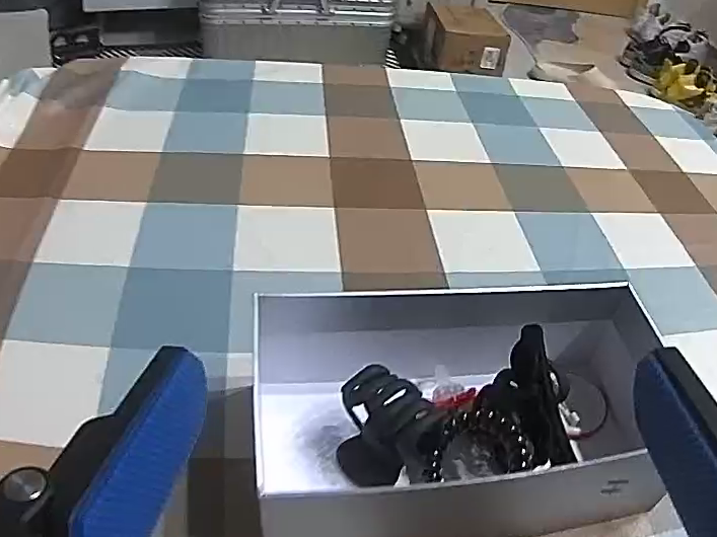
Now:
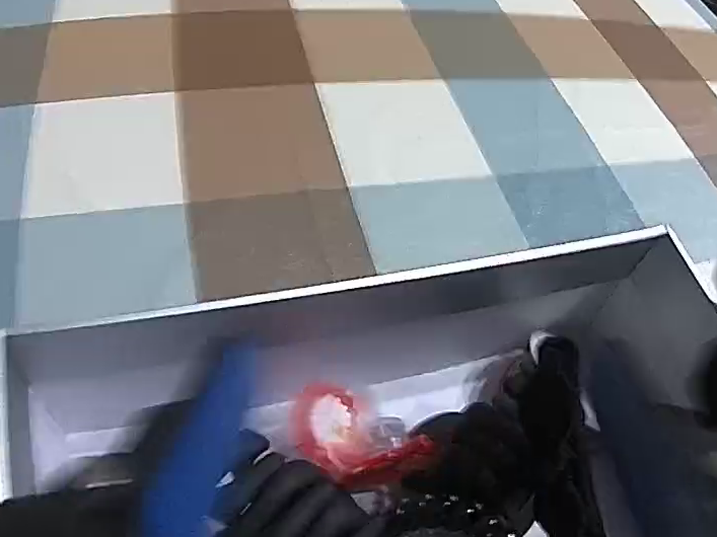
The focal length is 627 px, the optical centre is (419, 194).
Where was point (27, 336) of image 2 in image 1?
[272, 300]
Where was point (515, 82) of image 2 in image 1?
[565, 214]
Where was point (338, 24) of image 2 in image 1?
[443, 171]
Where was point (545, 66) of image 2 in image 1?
[588, 204]
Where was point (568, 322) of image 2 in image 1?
[574, 348]
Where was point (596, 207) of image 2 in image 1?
hidden
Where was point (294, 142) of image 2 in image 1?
[411, 243]
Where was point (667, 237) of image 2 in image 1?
[629, 289]
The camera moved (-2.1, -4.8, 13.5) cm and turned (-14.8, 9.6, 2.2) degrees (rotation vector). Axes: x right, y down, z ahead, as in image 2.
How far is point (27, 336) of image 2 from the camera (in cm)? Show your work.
Same point in image 1: (272, 300)
Lens distortion: too large to triangulate
Estimated depth ~ 11.2 cm
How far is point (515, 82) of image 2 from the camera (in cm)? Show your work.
Same point in image 1: (565, 214)
Lens distortion: small
Without the rotation = (565, 214) rotated by (14.8, -9.6, -2.2) degrees = (457, 47)
Shift in x = 457 - 515 = -58 px
Pixels from centre = 457 - 419 = 38 px
Depth = (focal length * move right - pixels from centre * move ahead) / shift = (627 * (-2.1) - 38 * 13.5) / (-58) = (-1316.7 - 513) / (-58) = -1829.7 / (-58) = 31.5 cm
